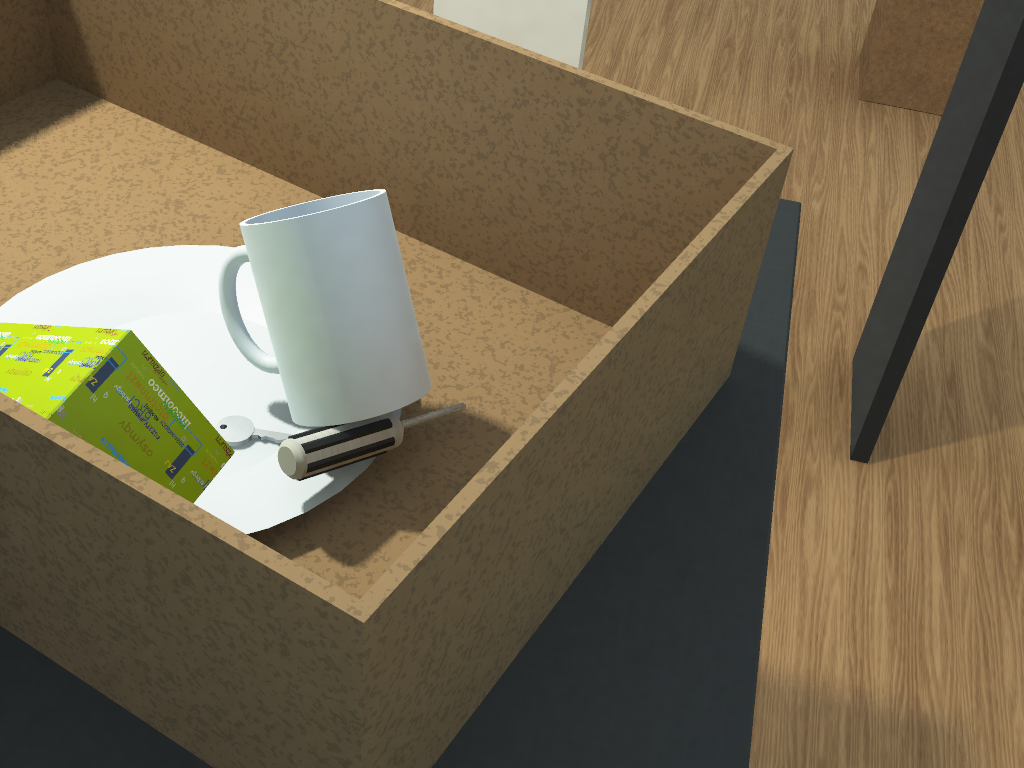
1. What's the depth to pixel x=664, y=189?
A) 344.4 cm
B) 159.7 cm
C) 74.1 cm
C
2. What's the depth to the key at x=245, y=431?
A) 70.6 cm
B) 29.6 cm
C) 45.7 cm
A
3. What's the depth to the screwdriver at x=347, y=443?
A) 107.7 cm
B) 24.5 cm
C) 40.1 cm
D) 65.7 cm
D
